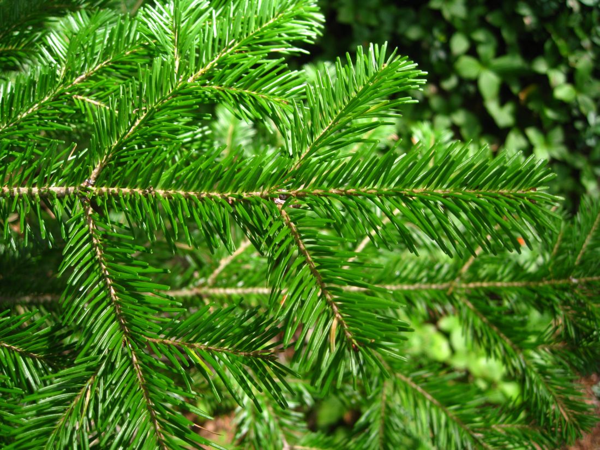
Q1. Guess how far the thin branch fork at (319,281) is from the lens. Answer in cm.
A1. 26.9 cm

